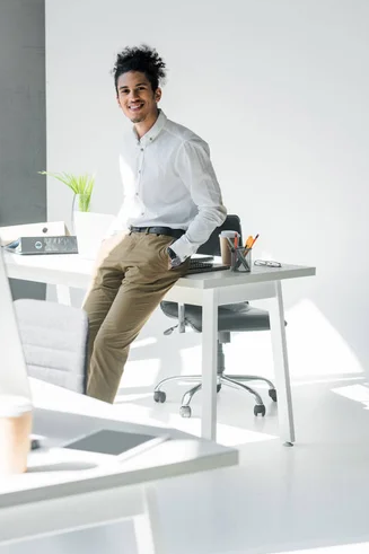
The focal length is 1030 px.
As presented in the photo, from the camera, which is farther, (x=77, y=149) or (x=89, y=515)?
(x=77, y=149)

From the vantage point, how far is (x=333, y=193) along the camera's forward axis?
6.32 metres

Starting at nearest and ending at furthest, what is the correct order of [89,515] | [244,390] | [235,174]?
[89,515] < [244,390] < [235,174]

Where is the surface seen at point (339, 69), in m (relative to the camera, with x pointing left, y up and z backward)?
(-0.93, 1.25, -6.21)

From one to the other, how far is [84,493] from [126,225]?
2930 millimetres

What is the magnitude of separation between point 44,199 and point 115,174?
537 millimetres

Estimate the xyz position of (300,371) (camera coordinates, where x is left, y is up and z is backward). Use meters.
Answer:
(-0.71, -0.58, -6.28)

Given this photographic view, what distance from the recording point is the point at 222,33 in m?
6.67

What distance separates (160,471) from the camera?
1885mm

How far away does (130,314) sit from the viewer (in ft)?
14.4

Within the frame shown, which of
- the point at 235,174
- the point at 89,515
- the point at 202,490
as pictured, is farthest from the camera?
the point at 235,174

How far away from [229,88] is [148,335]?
1801 millimetres

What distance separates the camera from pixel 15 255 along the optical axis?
495 cm

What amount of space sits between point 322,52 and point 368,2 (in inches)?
15.8

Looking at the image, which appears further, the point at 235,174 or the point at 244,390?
the point at 235,174

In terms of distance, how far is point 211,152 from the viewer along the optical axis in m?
6.79

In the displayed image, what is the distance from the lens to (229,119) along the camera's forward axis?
6.71m

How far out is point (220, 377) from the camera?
17.7 feet

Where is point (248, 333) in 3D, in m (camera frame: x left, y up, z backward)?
(-0.43, -0.38, -6.92)

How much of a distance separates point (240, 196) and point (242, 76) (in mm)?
774

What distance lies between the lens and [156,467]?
6.15ft

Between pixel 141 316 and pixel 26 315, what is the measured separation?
137 cm
